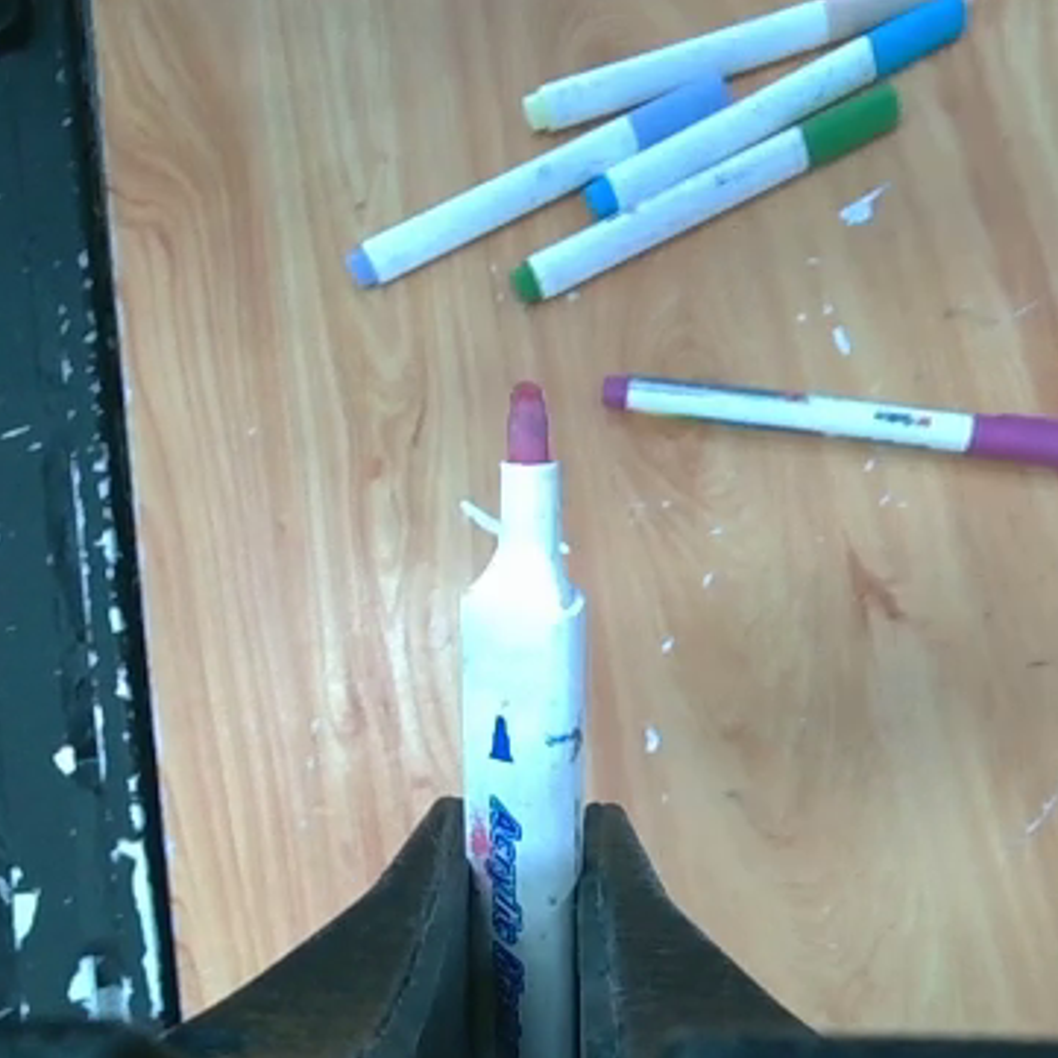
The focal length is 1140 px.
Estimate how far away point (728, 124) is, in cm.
32.8
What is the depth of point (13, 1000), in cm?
31.0
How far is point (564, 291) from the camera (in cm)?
33.2
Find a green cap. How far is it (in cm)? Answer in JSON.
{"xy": [848, 124], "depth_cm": 32.6}
